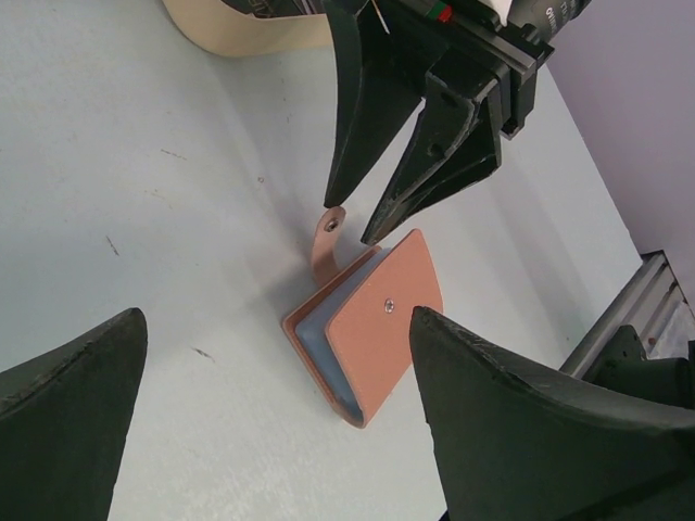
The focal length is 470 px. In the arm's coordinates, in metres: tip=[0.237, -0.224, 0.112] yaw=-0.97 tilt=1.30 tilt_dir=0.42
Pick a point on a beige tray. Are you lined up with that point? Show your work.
Beige tray: at (237, 35)
Where the gripper would land, going straight down: (166, 361)
Gap right in the image ≈ 0.016 m
Gap up in the image ≈ 0.191 m
Image right, in the arm's axes = (cos(yaw), sin(yaw)) = (cos(-0.97), sin(-0.97)) = (0.565, -0.825)
Image up, in the arm's axes = (-sin(yaw), cos(yaw)) = (0.825, 0.565)
Move = gap right × image right + gap up × image up = 0.016 × (0.565, -0.825) + 0.191 × (0.825, 0.565) = (0.167, 0.095) m
Goal = tip + move = (0.237, -0.224) + (0.167, 0.095) = (0.404, -0.129) m
Length of the move = √(0.167² + 0.095²) = 0.192 m
Lined up (within 0.02 m)? 0.192 ≥ 0.02, so no
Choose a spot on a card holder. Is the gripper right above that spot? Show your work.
Card holder: at (345, 330)
Where the gripper would land, going straight down: (166, 361)
Gap right in the image ≈ 0.082 m
Gap up in the image ≈ 0.017 m
Image right, in the arm's axes = (cos(yaw), sin(yaw)) = (cos(-0.97), sin(-0.97)) = (0.565, -0.825)
Image up, in the arm's axes = (-sin(yaw), cos(yaw)) = (0.825, 0.565)
Move = gap right × image right + gap up × image up = 0.082 × (0.565, -0.825) + 0.017 × (0.825, 0.565) = (0.060, -0.058) m
Goal = tip + move = (0.237, -0.224) + (0.060, -0.058) = (0.297, -0.282) m
Length of the move = √(0.060² + (-0.058)²) = 0.083 m
Lined up (within 0.02 m)? 0.083 ≥ 0.02, so no
